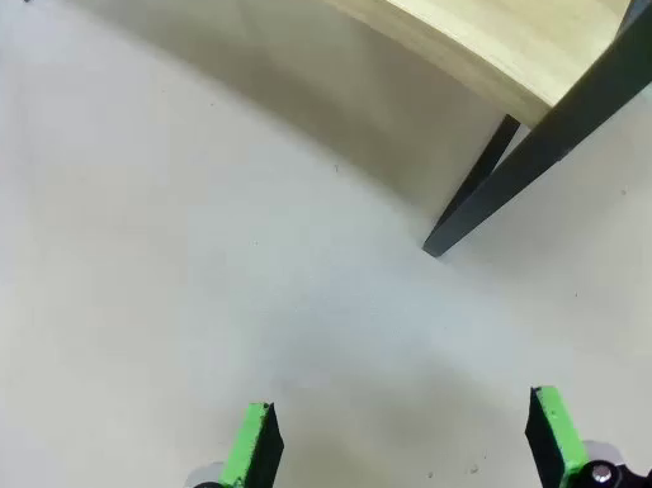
How far away does point column 565, row 353 sit from the point where this was shot, in cm? Answer: 23.5 cm
how far away is point column 581, row 238 from the camera in this shot
Report lengths in cm. Answer: 24.9 cm
how far is point column 581, row 238 from point column 237, row 102 in real life
Report lengths in cm. Answer: 22.3 cm
Need depth of point column 93, row 212 from the camera. Report lengths in cm. Answer: 25.4 cm
Work out how far point column 293, row 203 is from the camera's viewpoint. Report lengths in cm. Answer: 25.4 cm
Please tell me the depth of point column 237, row 102 as seen from the camera. Report lengths in cm. Answer: 26.8 cm
how far away is point column 272, row 57 from the camera in this shot
Report lengths in cm. Answer: 27.4 cm
